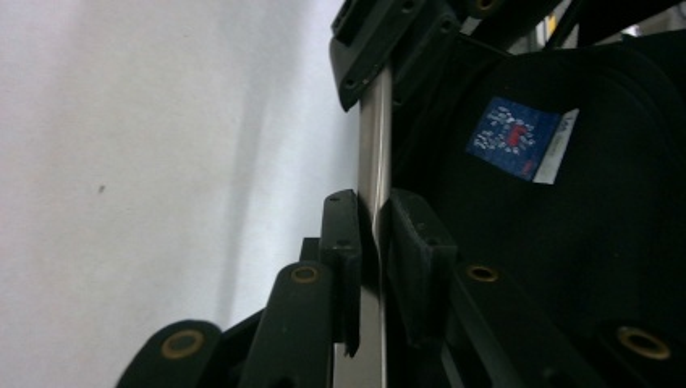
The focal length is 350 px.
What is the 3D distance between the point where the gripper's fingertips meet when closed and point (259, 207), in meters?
0.063

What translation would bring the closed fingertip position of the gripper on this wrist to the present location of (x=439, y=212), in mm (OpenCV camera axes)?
(49, 4, 101)

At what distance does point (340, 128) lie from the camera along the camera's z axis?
174mm

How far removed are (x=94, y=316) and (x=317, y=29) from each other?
159mm

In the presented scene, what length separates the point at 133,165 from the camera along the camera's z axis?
0.466 ft

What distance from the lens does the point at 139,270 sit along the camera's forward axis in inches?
5.44

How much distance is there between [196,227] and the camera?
14.7 cm

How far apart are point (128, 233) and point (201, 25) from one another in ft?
0.318

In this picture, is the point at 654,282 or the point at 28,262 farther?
the point at 654,282

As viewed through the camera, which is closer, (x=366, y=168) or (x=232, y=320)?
(x=366, y=168)

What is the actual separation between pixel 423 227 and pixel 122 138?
12.9 centimetres

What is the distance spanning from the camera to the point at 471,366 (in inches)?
2.41

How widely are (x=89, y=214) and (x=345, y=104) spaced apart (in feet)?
0.352

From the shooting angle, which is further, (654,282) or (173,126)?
(654,282)

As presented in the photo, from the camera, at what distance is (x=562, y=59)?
23.4 cm

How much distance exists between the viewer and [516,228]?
203mm

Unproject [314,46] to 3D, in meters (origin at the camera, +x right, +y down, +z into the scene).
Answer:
(-0.014, -0.075, 0.176)

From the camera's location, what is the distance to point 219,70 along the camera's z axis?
15.9 cm

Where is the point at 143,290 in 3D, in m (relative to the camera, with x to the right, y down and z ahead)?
(-0.079, 0.038, 0.138)

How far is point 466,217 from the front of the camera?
0.209 m

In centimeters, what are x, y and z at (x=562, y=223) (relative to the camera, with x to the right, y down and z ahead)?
(12.3, 1.6, 19.6)

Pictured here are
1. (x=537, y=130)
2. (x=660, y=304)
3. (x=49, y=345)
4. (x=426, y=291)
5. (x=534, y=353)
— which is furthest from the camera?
(x=537, y=130)

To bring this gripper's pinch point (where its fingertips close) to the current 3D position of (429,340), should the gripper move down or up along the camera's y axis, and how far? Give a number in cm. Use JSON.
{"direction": "down", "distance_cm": 2.3}

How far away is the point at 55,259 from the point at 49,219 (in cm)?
1.5

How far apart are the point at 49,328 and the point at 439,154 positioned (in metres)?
0.212

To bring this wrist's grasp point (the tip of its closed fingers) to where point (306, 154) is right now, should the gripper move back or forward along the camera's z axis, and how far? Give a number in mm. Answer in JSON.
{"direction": "forward", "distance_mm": 53}

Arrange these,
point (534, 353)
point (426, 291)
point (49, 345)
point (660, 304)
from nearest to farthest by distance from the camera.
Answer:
point (534, 353), point (426, 291), point (49, 345), point (660, 304)
